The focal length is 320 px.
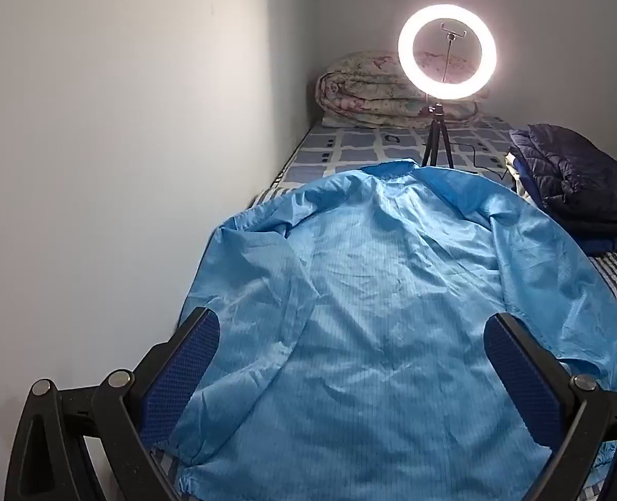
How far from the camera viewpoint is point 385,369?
14.38 inches

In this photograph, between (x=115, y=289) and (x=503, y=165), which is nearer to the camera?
(x=115, y=289)

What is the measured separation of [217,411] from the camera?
0.316m

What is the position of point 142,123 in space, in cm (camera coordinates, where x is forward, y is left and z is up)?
(34.7, 22.1, 15.7)

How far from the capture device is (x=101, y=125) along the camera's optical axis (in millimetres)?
278

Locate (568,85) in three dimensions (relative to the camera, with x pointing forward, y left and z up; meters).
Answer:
(1.239, -1.567, 0.989)

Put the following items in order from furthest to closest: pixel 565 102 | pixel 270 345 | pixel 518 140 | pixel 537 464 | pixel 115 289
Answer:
pixel 565 102, pixel 518 140, pixel 270 345, pixel 115 289, pixel 537 464

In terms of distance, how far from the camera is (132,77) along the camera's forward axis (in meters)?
0.305

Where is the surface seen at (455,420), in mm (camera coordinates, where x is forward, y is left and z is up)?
(292, -158, -197)

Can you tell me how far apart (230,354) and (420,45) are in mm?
837

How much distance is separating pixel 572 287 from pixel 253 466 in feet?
1.715

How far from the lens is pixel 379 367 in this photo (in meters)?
0.369

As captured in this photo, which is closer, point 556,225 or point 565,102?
point 556,225

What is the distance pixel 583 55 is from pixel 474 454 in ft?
7.218

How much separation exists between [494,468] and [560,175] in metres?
0.524

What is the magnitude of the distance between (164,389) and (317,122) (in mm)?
1400

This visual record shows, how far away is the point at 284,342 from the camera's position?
408 mm

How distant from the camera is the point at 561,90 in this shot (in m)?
1.277

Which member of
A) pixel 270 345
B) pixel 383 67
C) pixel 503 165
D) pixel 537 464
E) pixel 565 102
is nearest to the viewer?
pixel 537 464

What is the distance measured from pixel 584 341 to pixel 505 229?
0.901 ft

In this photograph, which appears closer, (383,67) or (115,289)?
(115,289)

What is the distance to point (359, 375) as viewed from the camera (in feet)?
1.191

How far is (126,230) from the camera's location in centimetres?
34.9
